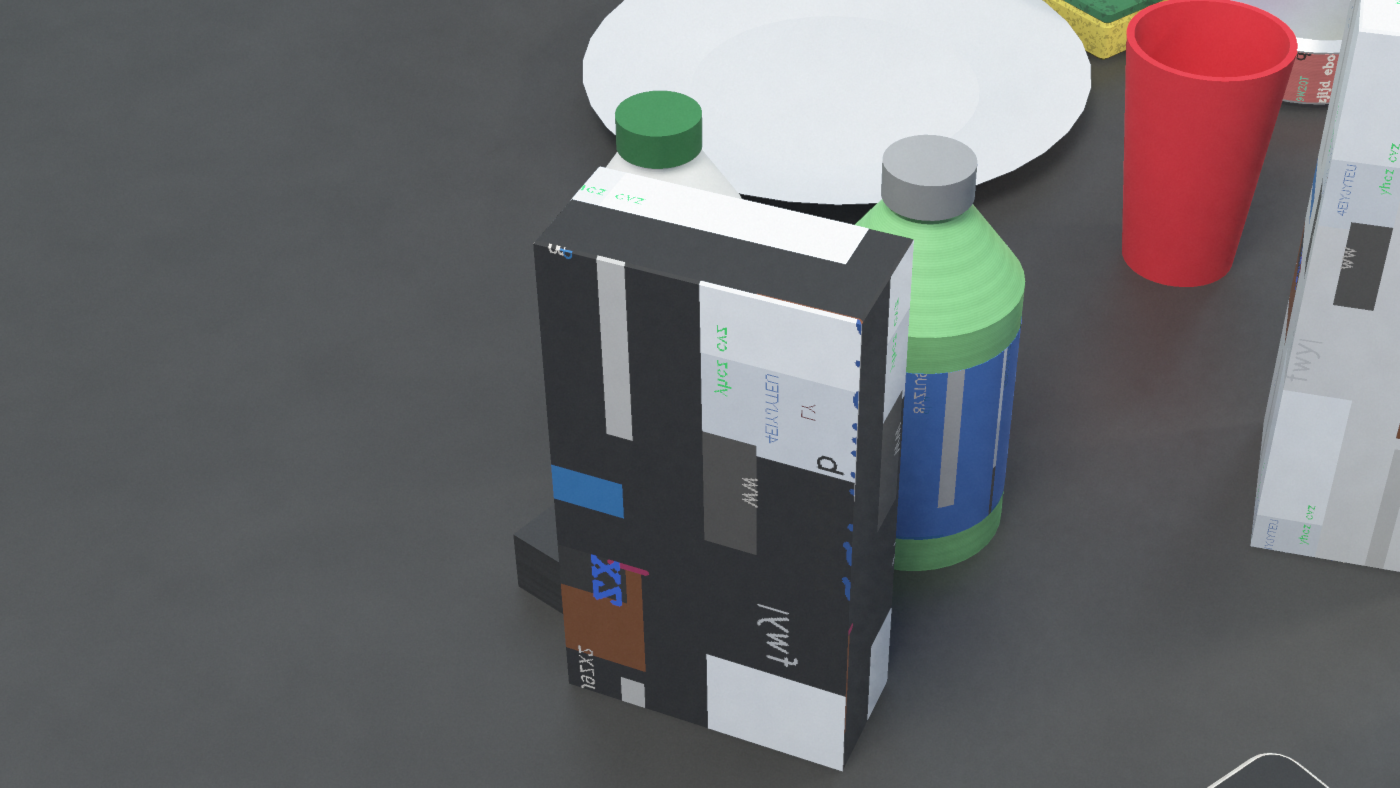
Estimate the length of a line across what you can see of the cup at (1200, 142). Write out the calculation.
True span ≈ 5.5 cm
Edges: (1124, 141), (1268, 144)
Apparent span = sqrt((1268 - 1124)^2 + (144 - 141)^2) = 144 px
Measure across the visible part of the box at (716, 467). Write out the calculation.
True span ≈ 10.4 cm
Edges: (551, 458), (898, 479)
Apparent span = sqrt((898 - 551)^2 + (479 - 458)^2) = 348 px
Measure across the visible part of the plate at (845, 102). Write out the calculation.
True span ≈ 22.3 cm
Edges: (590, 102), (1085, 102)
Apparent span = 1085 - 590 = 495 px
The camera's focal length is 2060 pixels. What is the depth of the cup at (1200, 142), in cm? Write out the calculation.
Distance from the camera = focal length * true span / apparent span = 2060 * 5.5 / 144 = 78.7 cm
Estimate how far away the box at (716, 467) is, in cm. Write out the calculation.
Distance from the camera = focal length * true span / apparent span = 2060 * 10.4 / 348 = 61.6 cm
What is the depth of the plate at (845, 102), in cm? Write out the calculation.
Distance from the camera = focal length * true span / apparent span = 2060 * 22.3 / 495 = 92.8 cm
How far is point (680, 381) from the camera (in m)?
0.578
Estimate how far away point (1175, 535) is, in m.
0.734
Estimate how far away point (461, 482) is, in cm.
76.2
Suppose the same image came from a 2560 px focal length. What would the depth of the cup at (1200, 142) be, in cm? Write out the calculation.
Distance from the camera = focal length * true span / apparent span = 2560 * 5.5 / 144 = 97.8 cm
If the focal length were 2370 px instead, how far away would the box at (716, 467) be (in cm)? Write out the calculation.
Distance from the camera = focal length * true span / apparent span = 2370 * 10.4 / 348 = 70.8 cm
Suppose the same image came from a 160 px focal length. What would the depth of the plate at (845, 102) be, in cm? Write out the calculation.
Distance from the camera = focal length * true span / apparent span = 160 * 22.3 / 495 = 7.2 cm
